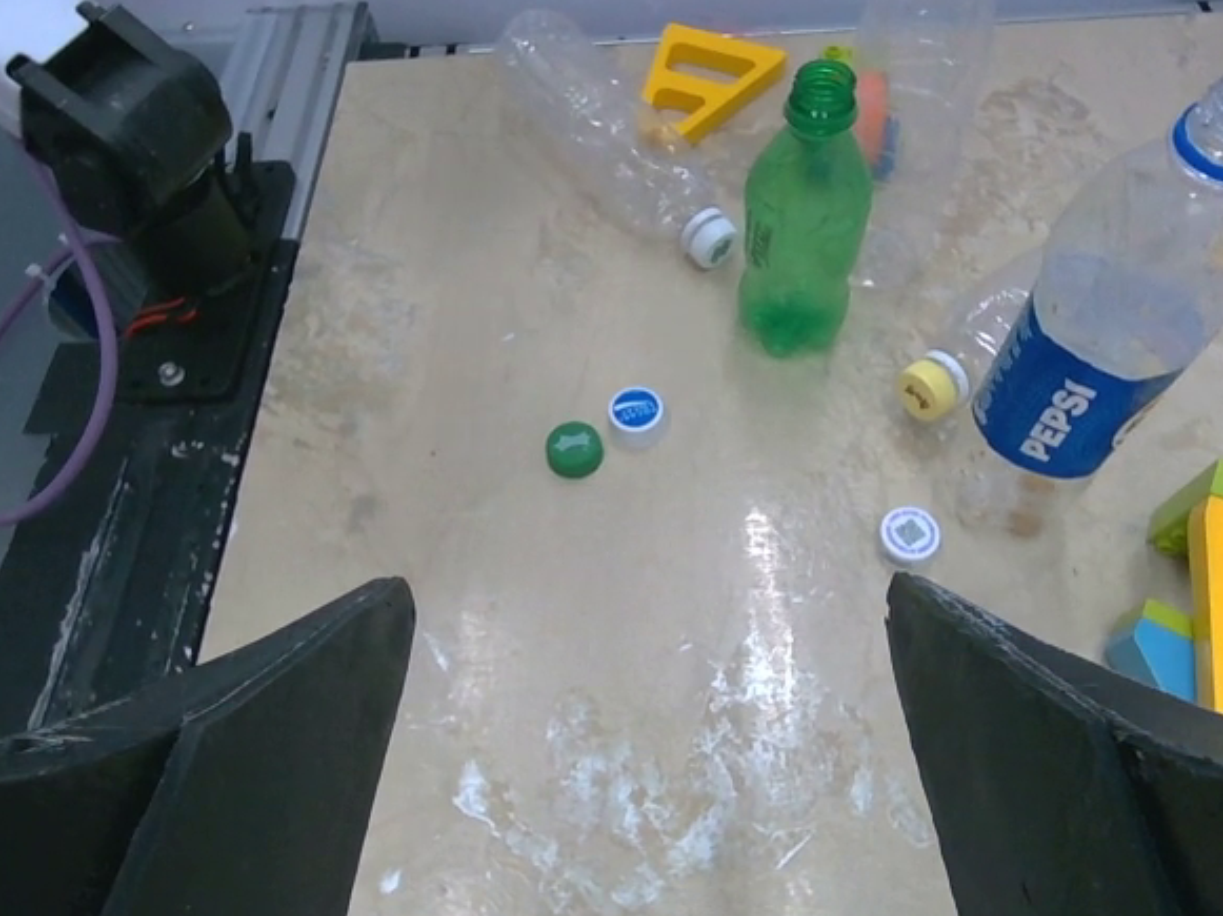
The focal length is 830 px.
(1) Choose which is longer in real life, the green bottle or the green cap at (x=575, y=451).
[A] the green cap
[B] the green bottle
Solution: [B]
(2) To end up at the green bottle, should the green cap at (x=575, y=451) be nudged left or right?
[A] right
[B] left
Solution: [A]
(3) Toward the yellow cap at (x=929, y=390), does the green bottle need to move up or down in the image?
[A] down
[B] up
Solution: [A]
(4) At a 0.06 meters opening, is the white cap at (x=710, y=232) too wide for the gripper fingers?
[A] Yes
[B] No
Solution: [B]
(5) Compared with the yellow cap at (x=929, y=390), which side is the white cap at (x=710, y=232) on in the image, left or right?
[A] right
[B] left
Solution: [B]
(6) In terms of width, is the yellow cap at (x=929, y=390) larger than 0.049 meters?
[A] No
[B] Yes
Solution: [A]
